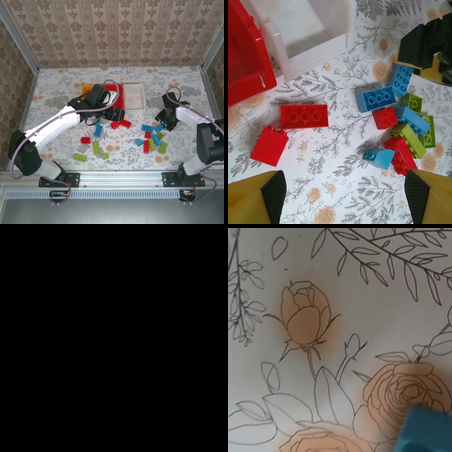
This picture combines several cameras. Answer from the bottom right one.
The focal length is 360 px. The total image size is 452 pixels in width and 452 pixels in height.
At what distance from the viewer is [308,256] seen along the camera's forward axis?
104mm

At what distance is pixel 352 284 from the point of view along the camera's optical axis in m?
0.102

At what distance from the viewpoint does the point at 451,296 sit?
3.65 inches

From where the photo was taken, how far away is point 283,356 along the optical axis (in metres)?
0.118

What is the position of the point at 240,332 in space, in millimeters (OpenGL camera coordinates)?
(-30, 2, -121)

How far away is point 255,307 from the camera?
0.116 m

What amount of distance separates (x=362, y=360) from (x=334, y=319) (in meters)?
0.014

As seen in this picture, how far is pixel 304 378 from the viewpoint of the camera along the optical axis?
0.385 ft

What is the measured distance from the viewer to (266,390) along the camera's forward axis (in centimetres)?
12.4

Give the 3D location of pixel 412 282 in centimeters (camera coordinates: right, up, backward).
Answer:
(1.9, 1.5, -9.6)

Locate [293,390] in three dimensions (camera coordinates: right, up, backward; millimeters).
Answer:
(-14, -16, -120)

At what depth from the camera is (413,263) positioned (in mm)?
94

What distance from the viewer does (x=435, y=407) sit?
104mm

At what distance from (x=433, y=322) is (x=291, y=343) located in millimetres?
44
